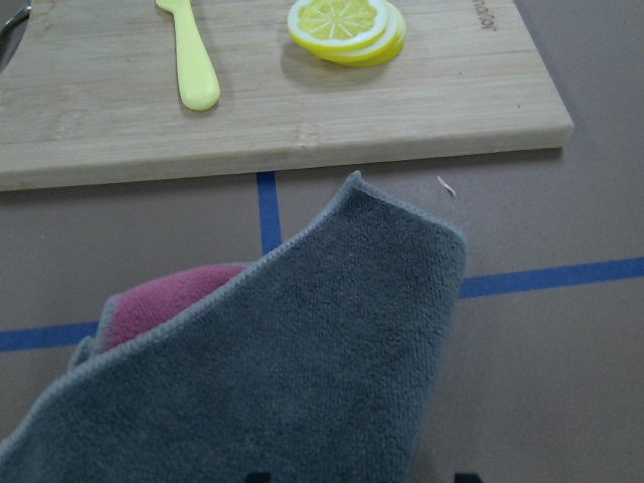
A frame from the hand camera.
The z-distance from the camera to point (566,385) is 7.6 in.
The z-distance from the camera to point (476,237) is 9.1 in.
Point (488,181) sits 9.8 in from the camera.
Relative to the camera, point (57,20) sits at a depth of 12.2 in.
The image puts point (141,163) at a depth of 9.7 in.
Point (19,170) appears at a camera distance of 9.6 in.
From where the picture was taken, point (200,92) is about 10.2 in away.
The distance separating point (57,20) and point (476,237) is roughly 11.9 in.
